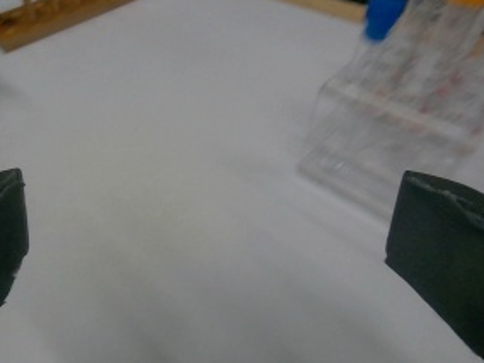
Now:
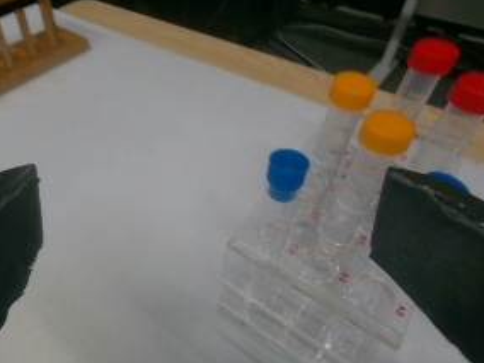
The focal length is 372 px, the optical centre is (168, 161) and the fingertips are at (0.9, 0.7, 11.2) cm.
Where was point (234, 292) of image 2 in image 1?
[318, 147]
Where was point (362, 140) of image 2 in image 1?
out of view
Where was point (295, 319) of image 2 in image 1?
[378, 158]
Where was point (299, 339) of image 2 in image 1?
[380, 180]
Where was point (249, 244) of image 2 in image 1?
[342, 84]
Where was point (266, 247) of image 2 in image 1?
[357, 87]
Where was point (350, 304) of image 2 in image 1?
[435, 118]
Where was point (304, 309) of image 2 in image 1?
[387, 144]
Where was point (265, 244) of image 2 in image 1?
[356, 84]
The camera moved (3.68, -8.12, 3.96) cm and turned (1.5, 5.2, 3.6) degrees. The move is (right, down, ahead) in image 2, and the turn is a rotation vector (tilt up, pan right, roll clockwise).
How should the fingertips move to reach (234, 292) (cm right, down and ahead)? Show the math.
In image 1: (318, 147)
Lens distortion: small
Without the rotation = (318, 147) rotated by (-1.5, -5.2, -3.6) degrees = (279, 149)
Shift in y = 149 - 292 = -143 px
Pixels from centre = 149 - 161 = -12 px
Depth = (focal length · move down - pixels from centre · move ahead) / shift = (372 · (-8.12) - (-12) · 3.96) / (-143) = (-3020.64 - (-47.52)) / (-143) = -2973.12 / (-143) = 20.8 cm
Right of the camera = (x - centre x) · depth / focal length = (234 - 168) · 20.8 / 372 = 3.7 cm
Down from the camera = (y - centre y) · depth / focal length = (292 - 161) · 20.8 / 372 = 7.3 cm
Offset = (right, down, depth) - fingertips = (3.7, 7.3, 20.8) - (0.9, 0.7, 11.2) = (2.8, 6.6, 9.6) cm
Would closing now pinch that exact spot? no
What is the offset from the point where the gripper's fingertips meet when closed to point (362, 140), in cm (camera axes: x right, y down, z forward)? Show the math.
In image 1: out of view, so can't triangulate
Estimated depth ≈ 16.8 cm
Right of the camera = (x - centre x) · depth / focal length = (362 - 168) · 16.8 / 372 = 8.8 cm
Down from the camera = (y - centre y) · depth / focal length = (140 - 161) · 16.8 / 372 = -0.9 cm
Offset = (right, down, depth) - fingertips = (8.8, -0.9, 16.8) - (0.9, 0.7, 11.2) = (7.9, -1.6, 5.6) cm
Would closing now pinch that exact spot? no
